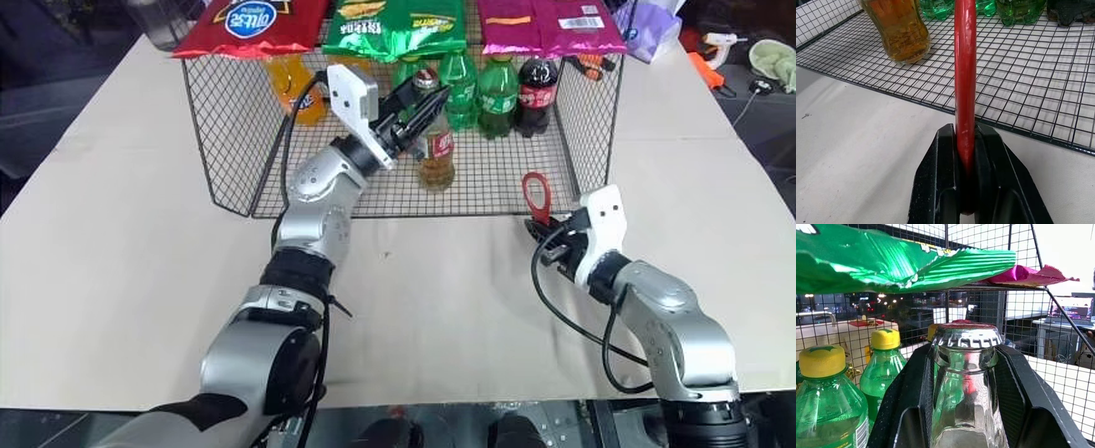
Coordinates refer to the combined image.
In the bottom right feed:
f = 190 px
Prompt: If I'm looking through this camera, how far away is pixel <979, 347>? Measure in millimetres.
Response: I'd estimate 76 millimetres.

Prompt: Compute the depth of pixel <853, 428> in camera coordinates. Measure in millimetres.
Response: Around 146 millimetres.

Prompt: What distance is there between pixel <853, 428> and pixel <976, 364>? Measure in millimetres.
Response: That's roughly 123 millimetres.

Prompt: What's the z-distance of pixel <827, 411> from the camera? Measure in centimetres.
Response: About 14 centimetres.

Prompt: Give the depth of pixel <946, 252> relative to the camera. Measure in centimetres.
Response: About 9 centimetres from the camera.

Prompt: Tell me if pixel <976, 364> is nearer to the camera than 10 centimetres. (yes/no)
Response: Yes.

